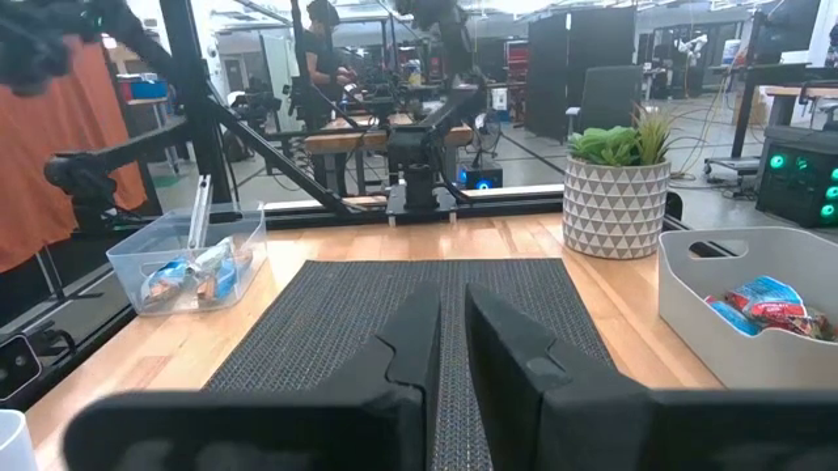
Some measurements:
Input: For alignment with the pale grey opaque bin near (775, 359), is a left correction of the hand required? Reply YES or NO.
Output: NO.
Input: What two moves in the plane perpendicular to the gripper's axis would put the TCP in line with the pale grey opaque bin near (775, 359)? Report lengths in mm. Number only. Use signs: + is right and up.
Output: (226, -119)
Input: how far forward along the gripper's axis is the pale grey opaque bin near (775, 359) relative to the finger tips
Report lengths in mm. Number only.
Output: 135
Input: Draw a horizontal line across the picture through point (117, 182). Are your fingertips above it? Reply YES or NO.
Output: NO.
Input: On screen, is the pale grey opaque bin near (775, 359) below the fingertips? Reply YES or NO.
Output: YES.
